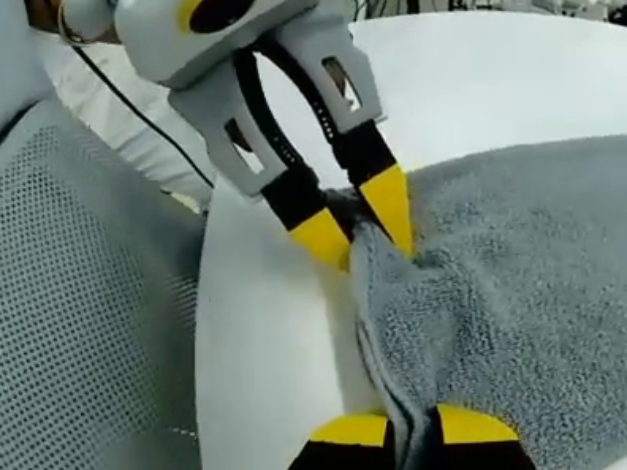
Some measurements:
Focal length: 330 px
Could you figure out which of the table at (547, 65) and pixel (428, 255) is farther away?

the table at (547, 65)

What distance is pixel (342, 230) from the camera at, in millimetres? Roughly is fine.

150 mm

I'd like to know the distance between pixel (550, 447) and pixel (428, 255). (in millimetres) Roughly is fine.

99 mm

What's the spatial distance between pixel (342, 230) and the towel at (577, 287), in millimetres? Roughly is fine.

111 mm

